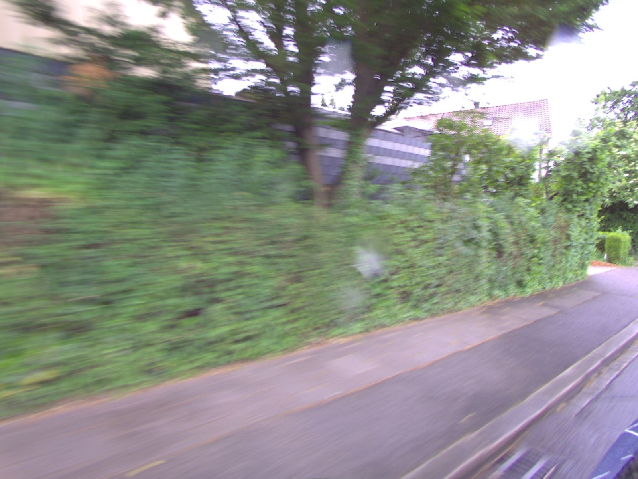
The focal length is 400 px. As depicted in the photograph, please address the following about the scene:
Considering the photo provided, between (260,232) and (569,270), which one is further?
(569,270)

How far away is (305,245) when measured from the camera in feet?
14.9

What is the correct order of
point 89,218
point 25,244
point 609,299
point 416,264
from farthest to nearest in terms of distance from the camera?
point 609,299 → point 416,264 → point 89,218 → point 25,244

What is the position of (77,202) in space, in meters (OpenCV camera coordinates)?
(-1.82, -0.27, 3.00)

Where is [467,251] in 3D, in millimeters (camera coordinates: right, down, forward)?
(2469, 190, 6571)

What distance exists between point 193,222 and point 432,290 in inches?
161

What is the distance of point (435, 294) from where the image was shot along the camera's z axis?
6459 mm

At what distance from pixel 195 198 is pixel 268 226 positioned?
0.76m

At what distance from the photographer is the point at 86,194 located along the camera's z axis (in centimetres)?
319

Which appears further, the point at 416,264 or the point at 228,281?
the point at 416,264

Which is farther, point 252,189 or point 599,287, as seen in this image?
point 599,287

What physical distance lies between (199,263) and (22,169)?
58.9 inches

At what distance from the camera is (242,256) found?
3.99m

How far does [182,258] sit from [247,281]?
714mm

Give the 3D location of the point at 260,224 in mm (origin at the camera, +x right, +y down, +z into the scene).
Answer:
(-588, -146, 3979)

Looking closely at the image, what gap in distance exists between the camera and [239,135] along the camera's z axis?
4907 mm

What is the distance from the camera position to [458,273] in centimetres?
651

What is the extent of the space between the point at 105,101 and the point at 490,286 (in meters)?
7.13

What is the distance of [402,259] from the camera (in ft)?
18.3

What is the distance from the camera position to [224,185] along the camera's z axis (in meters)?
4.19

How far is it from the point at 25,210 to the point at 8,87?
3.05 feet

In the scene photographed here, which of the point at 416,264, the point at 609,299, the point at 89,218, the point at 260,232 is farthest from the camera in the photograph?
the point at 609,299

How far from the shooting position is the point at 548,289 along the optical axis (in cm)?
927
